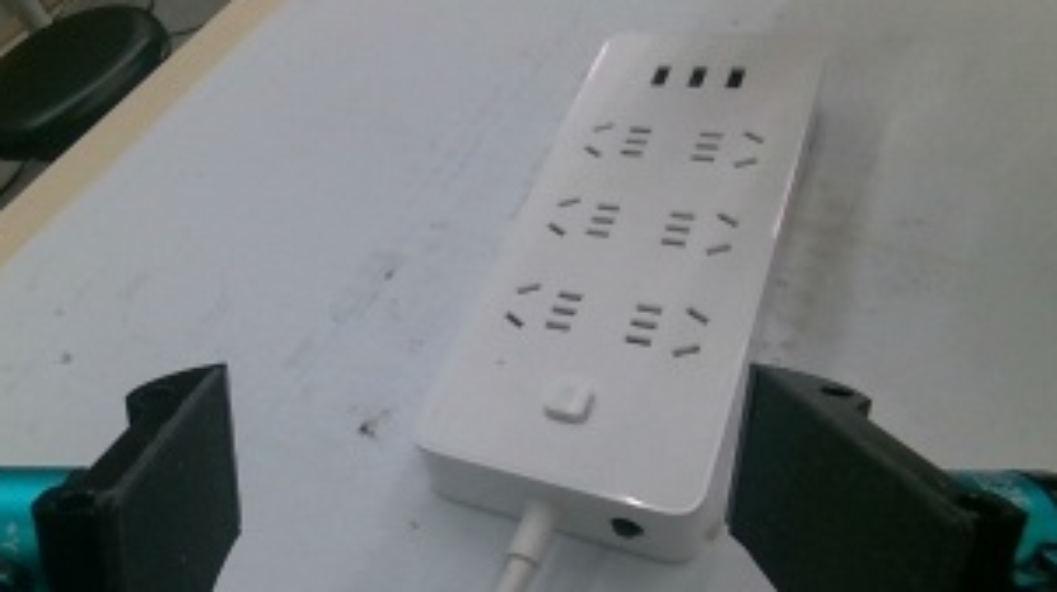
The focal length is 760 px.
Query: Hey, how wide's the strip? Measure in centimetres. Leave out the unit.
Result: 8.4
